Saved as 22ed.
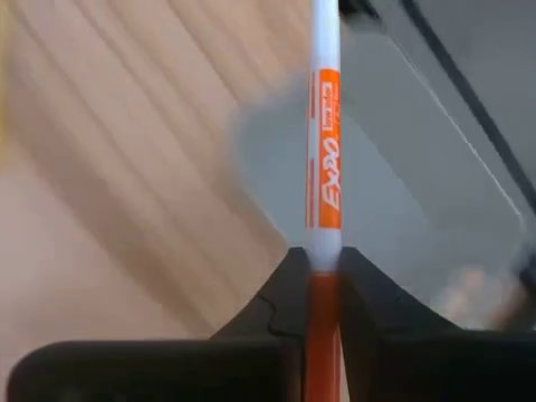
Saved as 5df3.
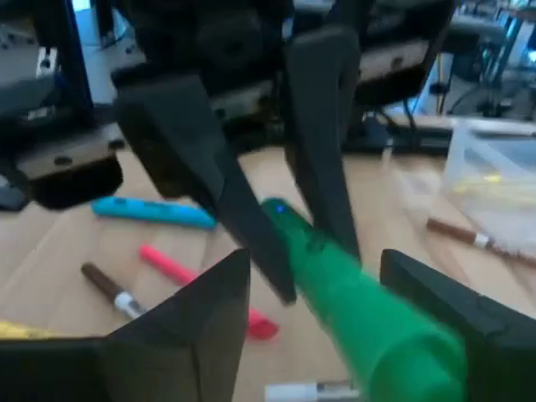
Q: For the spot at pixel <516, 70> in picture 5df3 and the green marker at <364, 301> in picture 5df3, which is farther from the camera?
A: The spot at pixel <516, 70> in picture 5df3, it's more distant.
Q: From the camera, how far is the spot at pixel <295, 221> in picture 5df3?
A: Looks like 4.9 inches.
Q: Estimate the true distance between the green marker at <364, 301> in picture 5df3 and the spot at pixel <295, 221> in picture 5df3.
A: ~2.0 inches
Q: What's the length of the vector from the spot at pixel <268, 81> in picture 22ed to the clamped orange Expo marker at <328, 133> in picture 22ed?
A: They're about 7.8 inches apart.
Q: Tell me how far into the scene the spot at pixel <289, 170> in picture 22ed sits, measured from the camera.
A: About 11.2 inches.
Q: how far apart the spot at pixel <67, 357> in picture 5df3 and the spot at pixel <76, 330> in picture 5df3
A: They're about 9.5 inches apart.
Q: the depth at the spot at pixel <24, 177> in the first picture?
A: Around 9.4 inches.
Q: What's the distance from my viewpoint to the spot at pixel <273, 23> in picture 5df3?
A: About 5.4 inches from the camera.
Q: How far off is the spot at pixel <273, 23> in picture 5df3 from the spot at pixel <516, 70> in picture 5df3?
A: About 195.0 inches, straight-line.
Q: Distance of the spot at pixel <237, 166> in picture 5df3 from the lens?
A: It's 4.6 inches away.
